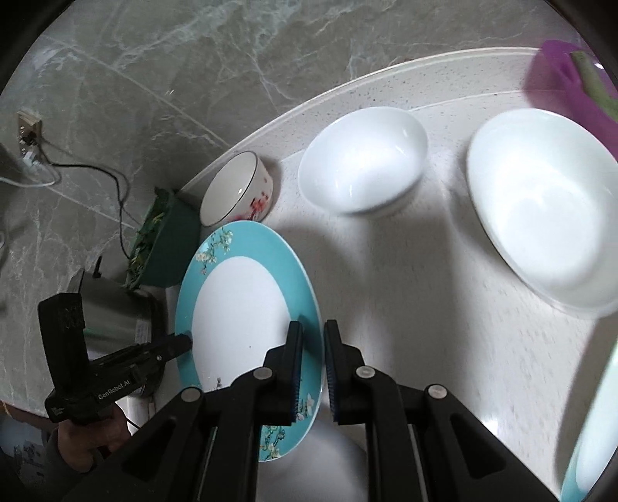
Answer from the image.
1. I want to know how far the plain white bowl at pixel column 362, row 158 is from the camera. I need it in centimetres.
around 22.1 cm
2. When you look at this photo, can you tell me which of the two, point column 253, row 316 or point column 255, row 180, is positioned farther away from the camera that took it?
point column 255, row 180
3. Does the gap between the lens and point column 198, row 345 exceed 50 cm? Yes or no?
no
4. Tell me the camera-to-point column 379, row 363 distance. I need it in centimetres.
around 17.1 cm
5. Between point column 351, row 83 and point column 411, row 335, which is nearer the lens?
point column 411, row 335
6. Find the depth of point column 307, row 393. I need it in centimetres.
around 12.2 cm
